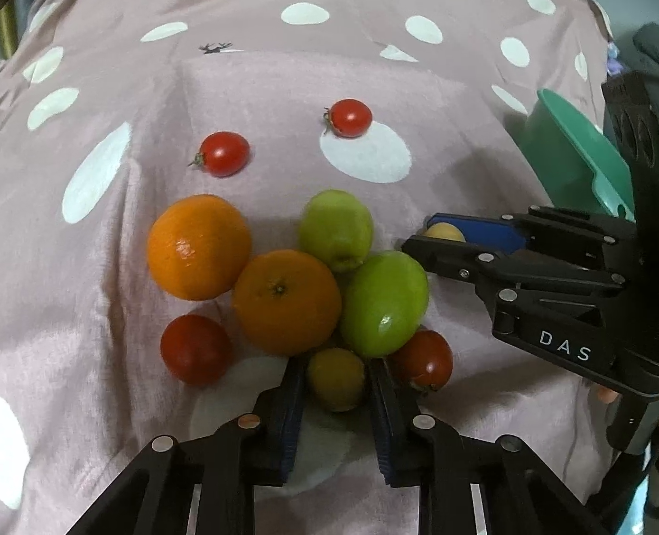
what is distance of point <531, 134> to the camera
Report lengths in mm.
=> 212mm
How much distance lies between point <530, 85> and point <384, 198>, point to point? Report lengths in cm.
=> 50.6cm
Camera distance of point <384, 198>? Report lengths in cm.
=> 18.0cm
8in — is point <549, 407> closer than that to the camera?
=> yes
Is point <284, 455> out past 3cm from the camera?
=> yes
